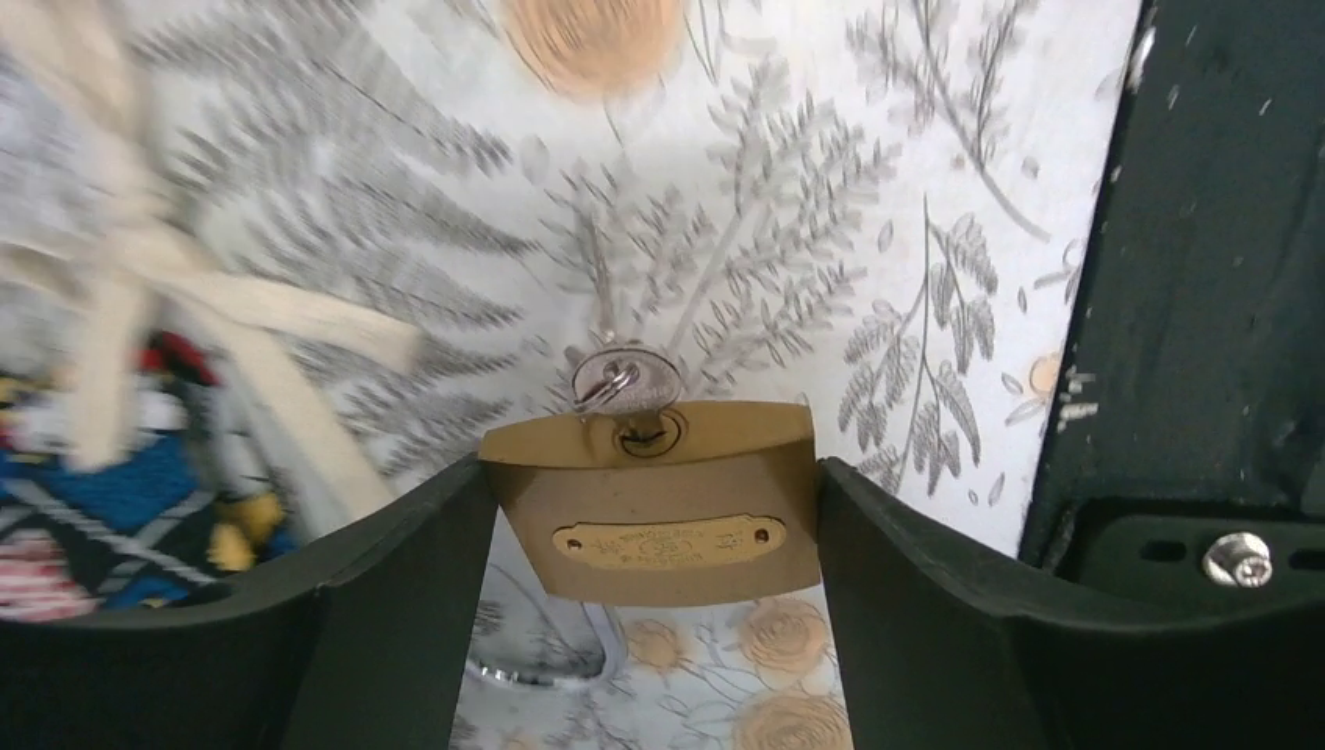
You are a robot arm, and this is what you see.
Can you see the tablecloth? Yes
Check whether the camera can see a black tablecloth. No
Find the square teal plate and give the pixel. Square teal plate not found
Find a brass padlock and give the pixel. (653, 500)
